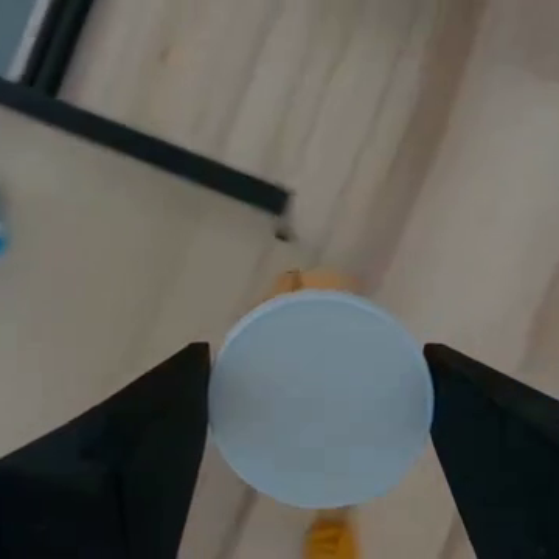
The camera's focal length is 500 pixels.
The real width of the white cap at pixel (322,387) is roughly 4.3 cm.
